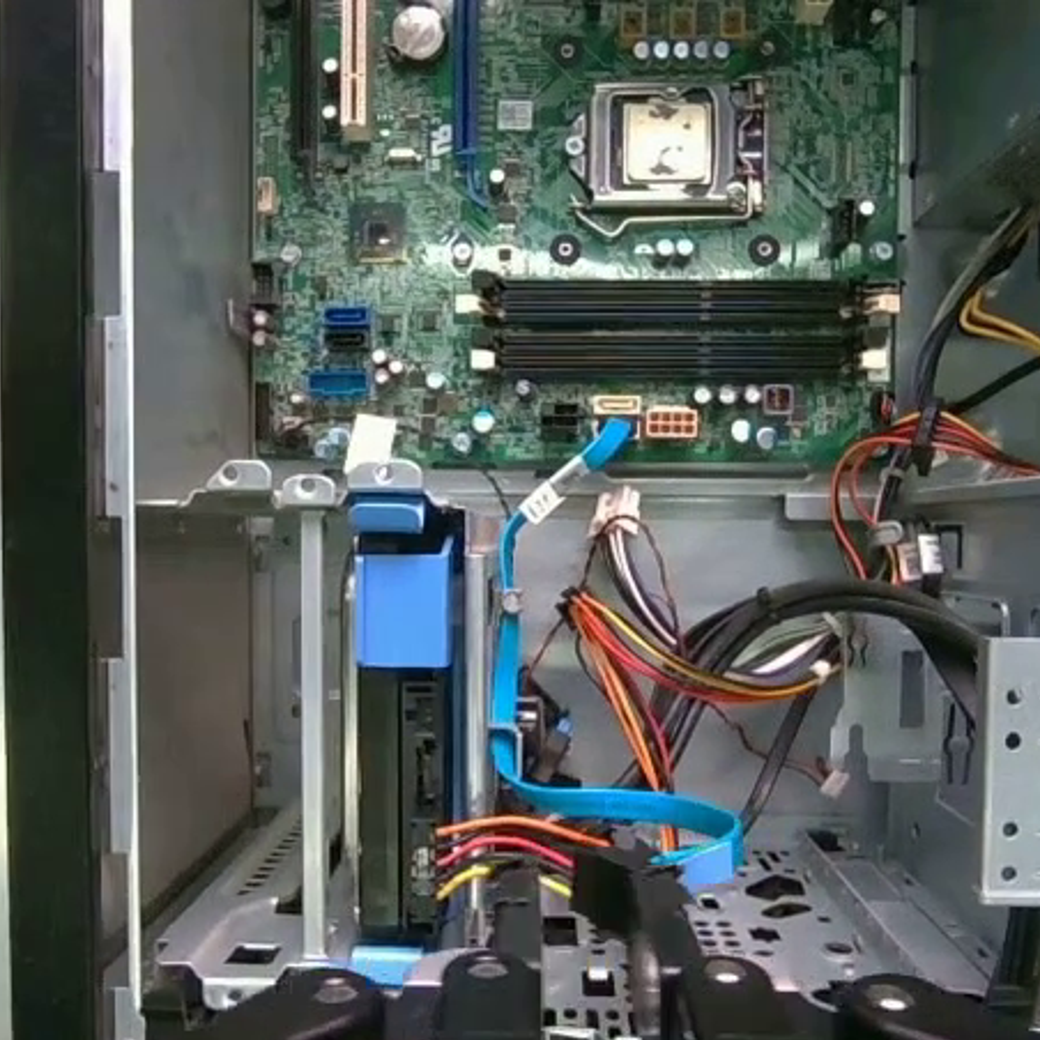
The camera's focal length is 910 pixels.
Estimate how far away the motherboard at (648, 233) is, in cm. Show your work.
Physical size ~ 24.8 cm
Opposite edges: (254, 233), (896, 233)
Size in the image = 896 - 254 = 642 px
Distance = focal length * physical size / size in the image = 910 * 24.8 / 642 = 35.2 cm
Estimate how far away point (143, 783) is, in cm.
25.9
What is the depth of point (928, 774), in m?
0.309
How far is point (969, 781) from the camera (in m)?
0.306
